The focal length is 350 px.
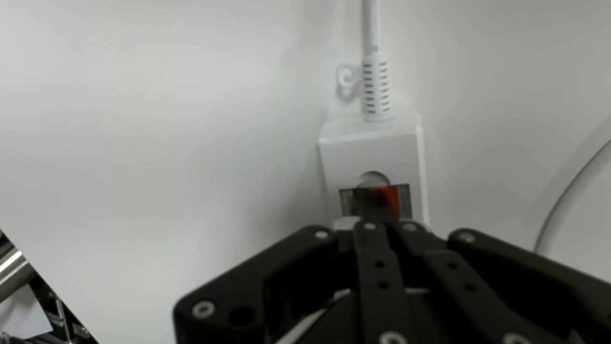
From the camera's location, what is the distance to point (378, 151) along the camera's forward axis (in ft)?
0.548

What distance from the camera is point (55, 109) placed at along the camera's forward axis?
0.229 m

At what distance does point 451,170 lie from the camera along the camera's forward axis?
0.192 meters

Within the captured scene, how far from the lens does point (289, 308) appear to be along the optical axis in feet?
0.359

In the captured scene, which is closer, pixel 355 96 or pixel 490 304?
pixel 490 304

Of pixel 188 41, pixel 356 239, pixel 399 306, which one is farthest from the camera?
pixel 188 41

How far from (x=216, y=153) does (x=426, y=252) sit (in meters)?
0.150

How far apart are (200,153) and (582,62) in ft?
0.670

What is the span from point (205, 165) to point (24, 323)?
88.7 centimetres

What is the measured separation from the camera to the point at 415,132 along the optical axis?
16.2 cm

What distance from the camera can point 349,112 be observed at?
0.189 m

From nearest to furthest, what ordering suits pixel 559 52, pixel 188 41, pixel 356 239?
pixel 356 239, pixel 559 52, pixel 188 41

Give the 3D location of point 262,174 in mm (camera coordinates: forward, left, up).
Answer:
(217, 28, -1)

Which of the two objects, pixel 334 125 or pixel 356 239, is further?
pixel 334 125

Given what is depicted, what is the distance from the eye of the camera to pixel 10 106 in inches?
9.28

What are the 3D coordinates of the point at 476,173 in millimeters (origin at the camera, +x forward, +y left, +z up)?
(190, -91, 0)

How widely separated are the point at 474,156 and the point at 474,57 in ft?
0.167

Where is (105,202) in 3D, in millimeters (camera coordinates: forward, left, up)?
(253, 146, -21)

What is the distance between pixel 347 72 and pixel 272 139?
58 millimetres

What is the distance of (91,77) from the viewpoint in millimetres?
214

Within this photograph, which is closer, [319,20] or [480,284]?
[480,284]

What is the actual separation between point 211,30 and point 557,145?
0.615 feet

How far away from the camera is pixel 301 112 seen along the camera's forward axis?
7.69 inches
